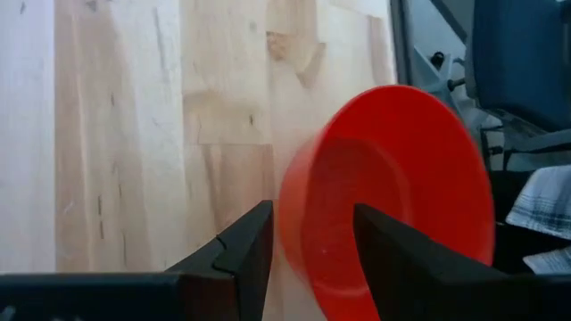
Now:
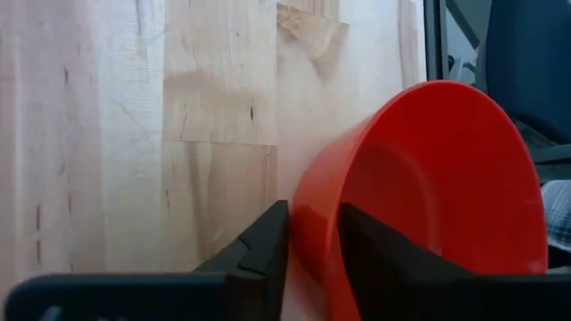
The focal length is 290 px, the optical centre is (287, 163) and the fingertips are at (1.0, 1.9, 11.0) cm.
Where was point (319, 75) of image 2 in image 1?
[304, 86]
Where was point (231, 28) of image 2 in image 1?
[230, 54]
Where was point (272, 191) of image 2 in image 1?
[270, 181]
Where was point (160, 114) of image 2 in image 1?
[181, 125]
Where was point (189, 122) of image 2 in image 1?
[203, 129]
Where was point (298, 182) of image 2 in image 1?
[283, 177]
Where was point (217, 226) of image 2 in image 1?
[229, 210]
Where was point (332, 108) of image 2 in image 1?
[316, 111]
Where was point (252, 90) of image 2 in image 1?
[250, 102]
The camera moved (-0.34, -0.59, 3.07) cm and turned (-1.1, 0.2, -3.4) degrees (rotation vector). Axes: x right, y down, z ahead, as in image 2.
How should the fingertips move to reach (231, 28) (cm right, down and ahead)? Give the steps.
Same point in image 1: (230, 54)
Lens distortion: small
With the camera's turn undone = (230, 54) rotated by (1.1, -0.2, 3.4) degrees = (235, 44)
Parallax in y = 44 - 28 = 16 px
Pixels from centre = 44 - 163 = -119 px
Depth = (focal length * move down - pixels from centre * move ahead) / parallax = (290 * (-0.59) - (-119) * 3.07) / 16 = (-171.1 - (-365.33)) / 16 = 194.23 / 16 = 12.1 cm
Right of the camera = (x - centre x) * depth / focal length = (231 - 287) * 12.1 / 290 = -2.3 cm
Down from the camera = (y - centre y) * depth / focal length = (28 - 163) * 12.1 / 290 = -5.6 cm
Offset = (right, down, depth) - fingertips = (-2.3, -5.6, 12.1) - (1.0, 1.9, 11.0) = (-3.3, -7.5, 1.1) cm
If I closed now, would that point be between the fingertips? no
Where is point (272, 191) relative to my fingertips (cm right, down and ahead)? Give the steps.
Same point in image 1: (270, 181)
Lens distortion: small
With the camera's turn undone = (270, 181) rotated by (1.1, -0.2, 3.4) degrees = (268, 174)
Parallax in y = 174 - 191 = -17 px
Pixels from centre = 174 - 163 = 11 px
Depth = (focal length * move down - pixels from centre * move ahead) / parallax = (290 * (-0.59) - 11 * 3.07) / (-17) = (-171.1 - 33.77) / (-17) = -204.87 / (-17) = 12.1 cm
Right of the camera = (x - centre x) * depth / focal length = (272 - 287) * 12.1 / 290 = -0.6 cm
Down from the camera = (y - centre y) * depth / focal length = (191 - 163) * 12.1 / 290 = 1.2 cm
Offset = (right, down, depth) - fingertips = (-0.6, 1.2, 12.1) - (1.0, 1.9, 11.0) = (-1.6, -0.7, 1.1) cm
If I closed now, would that point be between the fingertips? maybe
